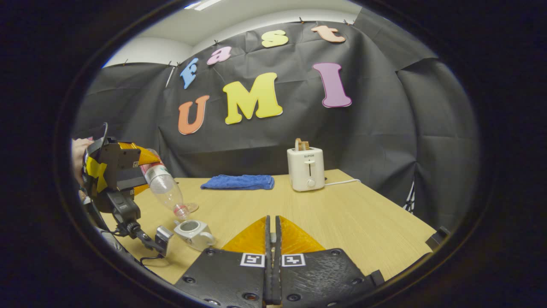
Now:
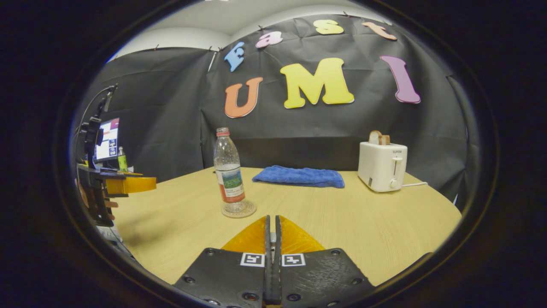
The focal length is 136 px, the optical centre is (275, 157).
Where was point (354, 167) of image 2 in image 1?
[288, 171]
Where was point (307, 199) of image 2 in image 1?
[236, 200]
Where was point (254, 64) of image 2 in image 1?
[203, 82]
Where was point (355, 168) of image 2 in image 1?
[288, 172]
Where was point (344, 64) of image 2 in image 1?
[277, 78]
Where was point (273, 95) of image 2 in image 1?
[217, 112]
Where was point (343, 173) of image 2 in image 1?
[277, 176]
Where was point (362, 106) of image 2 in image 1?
[290, 117]
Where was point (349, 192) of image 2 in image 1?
[275, 193]
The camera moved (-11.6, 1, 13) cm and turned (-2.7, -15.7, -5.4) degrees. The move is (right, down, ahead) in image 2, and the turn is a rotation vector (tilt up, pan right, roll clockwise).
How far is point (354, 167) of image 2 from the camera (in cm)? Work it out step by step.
Match in image 1: (288, 171)
Lens distortion: too large to triangulate
Estimated depth ≈ 57.4 cm
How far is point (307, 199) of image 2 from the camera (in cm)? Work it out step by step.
Match in image 1: (236, 200)
Lens distortion: too large to triangulate
Estimated depth ≈ 37.0 cm
